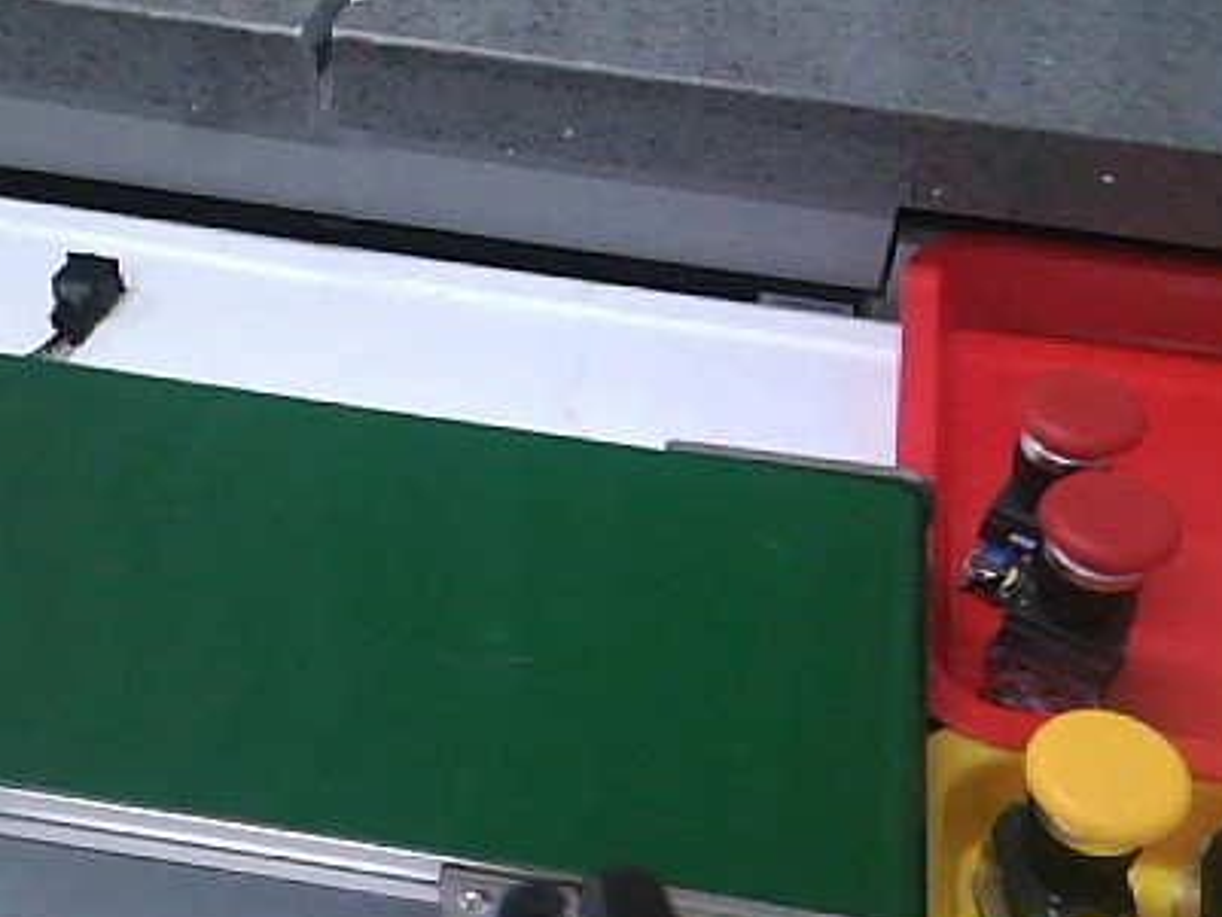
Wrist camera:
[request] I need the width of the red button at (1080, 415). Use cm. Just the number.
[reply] 3.5
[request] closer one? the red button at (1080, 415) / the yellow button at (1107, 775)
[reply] yellow button
